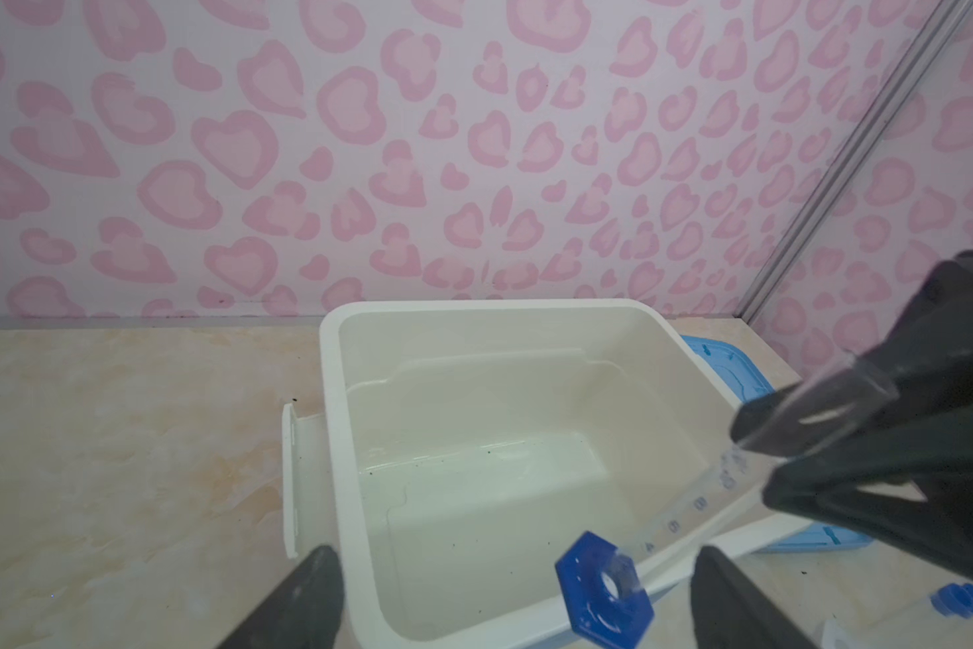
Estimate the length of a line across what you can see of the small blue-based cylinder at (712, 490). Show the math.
Actual size ~ 12.8 cm
Opposite edges: (572, 627), (850, 358)
Size in pixels = sqrt((850 - 572)**2 + (627 - 358)**2) = 387 px
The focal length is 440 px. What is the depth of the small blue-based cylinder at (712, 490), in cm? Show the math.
Depth = focal length * actual size / size in pixels = 440 * 12.8 / 387 = 14.6 cm
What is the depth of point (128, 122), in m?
0.408
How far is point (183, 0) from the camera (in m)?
0.375
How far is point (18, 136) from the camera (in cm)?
38.6
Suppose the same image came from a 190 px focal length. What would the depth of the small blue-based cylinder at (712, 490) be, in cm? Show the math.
Depth = focal length * actual size / size in pixels = 190 * 12.8 / 387 = 6.3 cm
